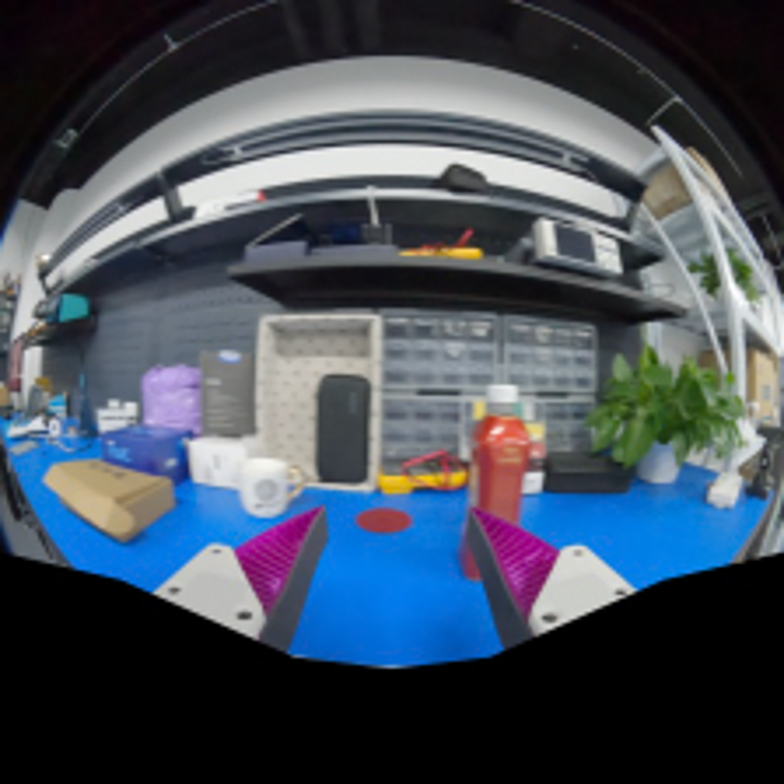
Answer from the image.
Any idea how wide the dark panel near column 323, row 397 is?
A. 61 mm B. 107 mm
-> B.
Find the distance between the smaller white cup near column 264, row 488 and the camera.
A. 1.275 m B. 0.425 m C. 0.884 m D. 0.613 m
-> B.
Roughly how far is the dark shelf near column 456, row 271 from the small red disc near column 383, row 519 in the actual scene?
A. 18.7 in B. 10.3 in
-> A.
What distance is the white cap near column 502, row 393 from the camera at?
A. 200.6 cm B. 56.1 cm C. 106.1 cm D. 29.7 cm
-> D.
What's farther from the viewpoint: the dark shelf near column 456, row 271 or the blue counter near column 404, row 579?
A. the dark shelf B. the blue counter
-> A.
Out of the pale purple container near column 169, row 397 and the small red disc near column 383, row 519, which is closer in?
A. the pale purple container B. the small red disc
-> B.
